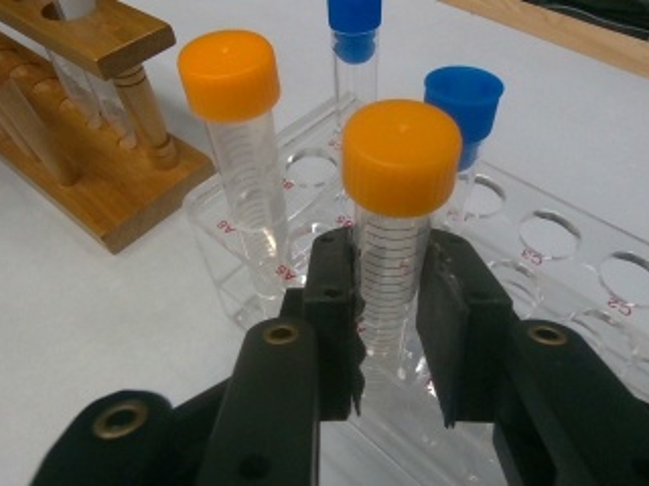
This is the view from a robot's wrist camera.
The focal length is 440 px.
Please tell me the depth of the point at 439,369 as seen from the camera. (in cm) Leave out the unit. -> 8.4
does the point at 167,302 exceed 10 cm in distance from the camera -> yes
what's the real distance the point at 187,82 to the point at 305,126
(in cm) Leave out the unit. -> 7.0
Nearer to camera: the point at 305,126, or the point at 497,146? -> point at 305,126
How far back from the lens is the point at 145,82, in cm? Leave out the unit. -> 19.6
